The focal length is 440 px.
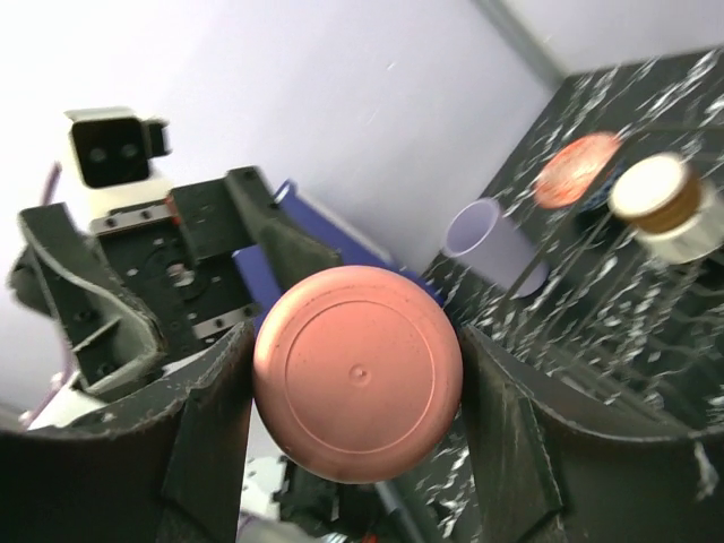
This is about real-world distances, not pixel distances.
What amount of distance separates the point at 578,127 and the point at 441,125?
22.8 centimetres

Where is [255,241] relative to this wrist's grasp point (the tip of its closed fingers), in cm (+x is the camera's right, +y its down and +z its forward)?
(-6.9, -4.2, 13.4)

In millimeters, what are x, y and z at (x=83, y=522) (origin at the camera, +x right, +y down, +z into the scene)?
(-36, 31, 56)

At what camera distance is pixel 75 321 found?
21.8cm

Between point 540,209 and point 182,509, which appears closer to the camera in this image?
point 182,509

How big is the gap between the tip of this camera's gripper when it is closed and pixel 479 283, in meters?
0.576

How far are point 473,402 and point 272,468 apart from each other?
1.575 feet

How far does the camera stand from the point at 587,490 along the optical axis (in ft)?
0.197

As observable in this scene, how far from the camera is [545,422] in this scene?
0.074m

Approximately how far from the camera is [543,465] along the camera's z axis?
0.246 ft

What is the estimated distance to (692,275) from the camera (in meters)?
0.439

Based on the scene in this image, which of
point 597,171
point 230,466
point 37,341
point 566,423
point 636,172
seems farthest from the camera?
point 37,341

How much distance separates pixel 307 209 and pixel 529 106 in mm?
502

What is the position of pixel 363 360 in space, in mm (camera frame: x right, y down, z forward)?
(-1, 21, 109)

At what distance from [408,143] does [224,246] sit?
584 millimetres

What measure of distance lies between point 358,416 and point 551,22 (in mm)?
832

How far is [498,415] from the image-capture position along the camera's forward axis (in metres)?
0.101

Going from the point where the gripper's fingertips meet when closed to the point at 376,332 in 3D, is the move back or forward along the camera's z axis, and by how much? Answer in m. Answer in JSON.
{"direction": "back", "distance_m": 0.040}

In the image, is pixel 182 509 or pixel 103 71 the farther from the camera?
pixel 103 71

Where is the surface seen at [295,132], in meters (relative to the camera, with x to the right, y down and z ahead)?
(-0.117, -0.237, 0.730)

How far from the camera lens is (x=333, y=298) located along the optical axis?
11.0 centimetres

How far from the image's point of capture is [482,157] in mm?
842

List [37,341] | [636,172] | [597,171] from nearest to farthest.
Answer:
[636,172] < [597,171] < [37,341]

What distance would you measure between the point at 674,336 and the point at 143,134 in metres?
0.482

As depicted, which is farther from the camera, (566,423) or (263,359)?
(263,359)

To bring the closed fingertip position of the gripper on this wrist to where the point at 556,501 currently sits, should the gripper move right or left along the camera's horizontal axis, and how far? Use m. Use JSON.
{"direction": "right", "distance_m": 0.032}

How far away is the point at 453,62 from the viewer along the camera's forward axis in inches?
30.42
